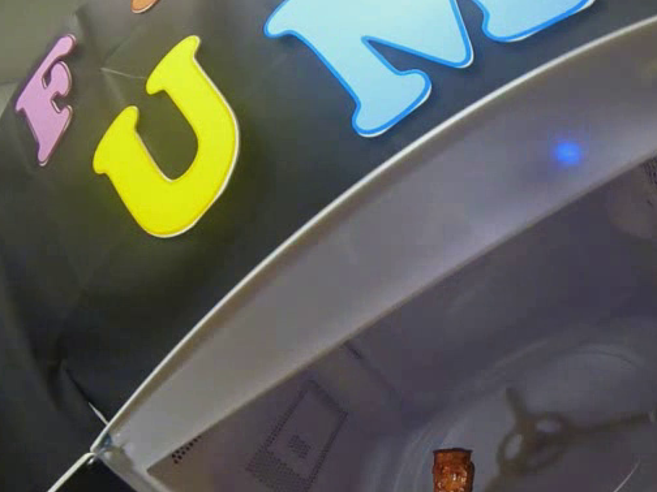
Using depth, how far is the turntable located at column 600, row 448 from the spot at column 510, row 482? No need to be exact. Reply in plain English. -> Around 6 centimetres, point to point.
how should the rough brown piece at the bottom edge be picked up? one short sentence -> Grip it gently by its sides and lift it straight up, since its surface looks rough and may be crumbly.
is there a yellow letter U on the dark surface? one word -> Yes
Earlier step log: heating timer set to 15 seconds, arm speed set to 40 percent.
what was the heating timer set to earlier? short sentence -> The heating timer was set to 15 seconds.
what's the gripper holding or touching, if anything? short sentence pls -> I can't tell, because no gripper fingers are clearly visible in this view.
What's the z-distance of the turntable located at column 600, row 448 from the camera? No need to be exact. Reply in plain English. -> About 18 centimetres from the camera.
